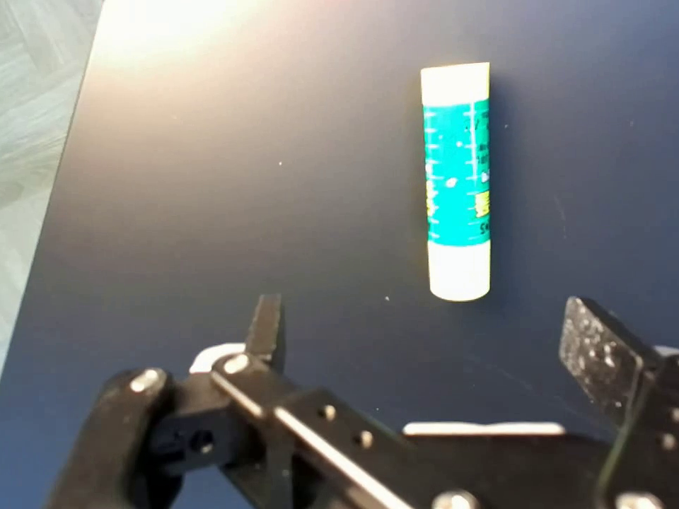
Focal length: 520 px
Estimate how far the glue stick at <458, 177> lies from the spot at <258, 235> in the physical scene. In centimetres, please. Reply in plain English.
The Euclidean distance from the spot at <258, 235> to the glue stick at <458, 177> measures 12 cm.

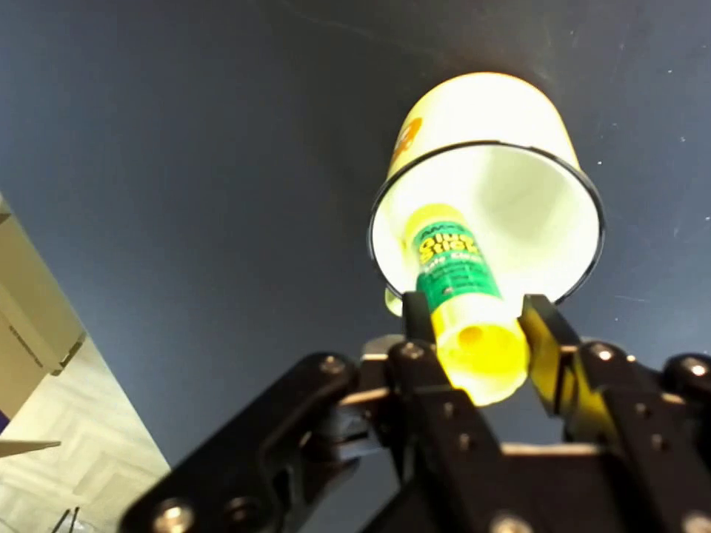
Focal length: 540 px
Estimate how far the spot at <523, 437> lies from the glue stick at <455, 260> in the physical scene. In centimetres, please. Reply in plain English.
The Euclidean distance from the glue stick at <455, 260> to the spot at <523, 437> measures 32 cm.

